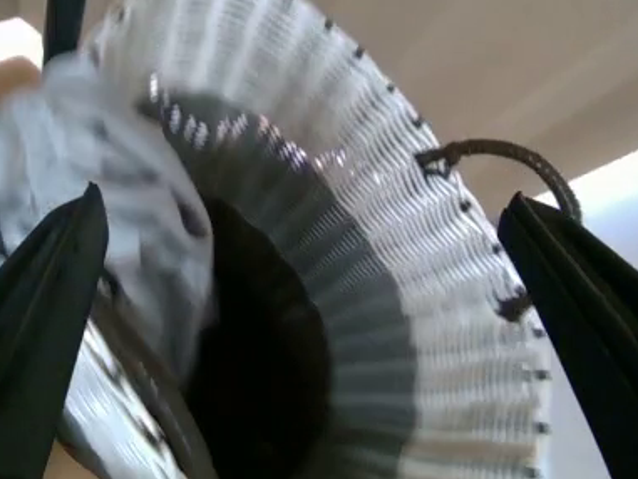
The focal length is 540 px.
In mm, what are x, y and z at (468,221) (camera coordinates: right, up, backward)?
(124, 14, -469)

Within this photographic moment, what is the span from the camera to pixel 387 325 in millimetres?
589

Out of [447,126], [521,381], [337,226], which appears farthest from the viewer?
[447,126]

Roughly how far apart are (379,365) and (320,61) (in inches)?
12.66

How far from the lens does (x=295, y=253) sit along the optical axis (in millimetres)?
678

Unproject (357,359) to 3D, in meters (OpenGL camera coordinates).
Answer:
(0.044, -0.137, -0.636)

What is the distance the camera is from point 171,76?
50.4cm

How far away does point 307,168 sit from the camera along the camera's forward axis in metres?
0.584

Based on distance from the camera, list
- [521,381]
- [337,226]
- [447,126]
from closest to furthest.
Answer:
[521,381] → [337,226] → [447,126]

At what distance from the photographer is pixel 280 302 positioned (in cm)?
71.3

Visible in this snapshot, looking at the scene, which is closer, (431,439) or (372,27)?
(431,439)

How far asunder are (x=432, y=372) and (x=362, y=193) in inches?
7.26

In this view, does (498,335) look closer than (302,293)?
Yes

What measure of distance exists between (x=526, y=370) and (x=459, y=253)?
0.354 feet

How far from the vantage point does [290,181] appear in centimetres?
61.0

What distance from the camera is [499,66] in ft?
2.541

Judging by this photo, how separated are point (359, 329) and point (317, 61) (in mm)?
304

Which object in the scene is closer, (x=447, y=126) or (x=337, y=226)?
(x=337, y=226)

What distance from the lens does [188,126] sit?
56.9 cm

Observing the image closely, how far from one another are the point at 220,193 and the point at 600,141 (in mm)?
612

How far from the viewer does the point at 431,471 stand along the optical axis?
48.2 centimetres

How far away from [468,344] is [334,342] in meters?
0.216

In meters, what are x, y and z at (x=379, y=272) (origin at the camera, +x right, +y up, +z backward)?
(0.062, -0.034, -0.576)
